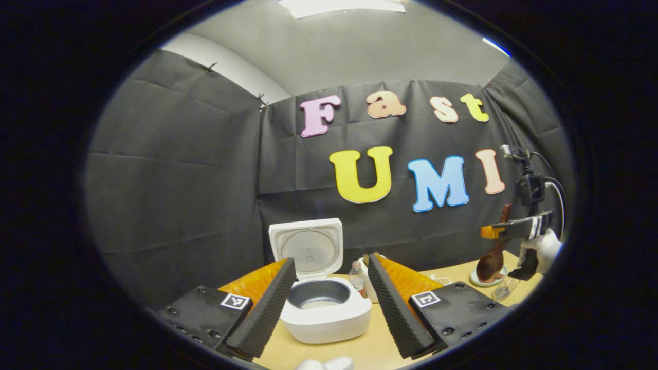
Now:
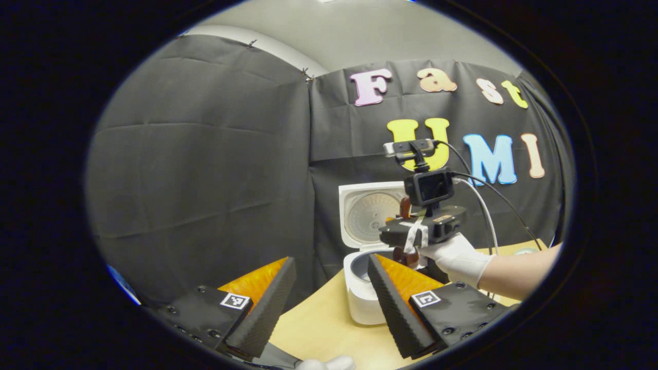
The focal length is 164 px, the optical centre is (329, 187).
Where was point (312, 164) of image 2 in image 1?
[259, 197]
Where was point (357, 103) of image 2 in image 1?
[303, 133]
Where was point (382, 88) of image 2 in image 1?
[329, 117]
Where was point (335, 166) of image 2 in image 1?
[280, 199]
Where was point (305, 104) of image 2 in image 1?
[255, 134]
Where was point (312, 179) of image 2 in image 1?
[259, 211]
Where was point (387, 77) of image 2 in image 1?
[335, 104]
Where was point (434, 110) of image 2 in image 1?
[378, 138]
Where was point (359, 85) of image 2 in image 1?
[307, 114]
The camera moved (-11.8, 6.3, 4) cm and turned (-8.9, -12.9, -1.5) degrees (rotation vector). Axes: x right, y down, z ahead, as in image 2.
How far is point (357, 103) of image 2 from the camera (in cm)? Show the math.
Same point in image 1: (303, 133)
Lens distortion: too large to triangulate
Depth by eye ≈ 93.9 cm
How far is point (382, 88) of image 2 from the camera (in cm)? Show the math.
Same point in image 1: (329, 117)
Lens distortion: too large to triangulate
Depth by eye ≈ 84.8 cm
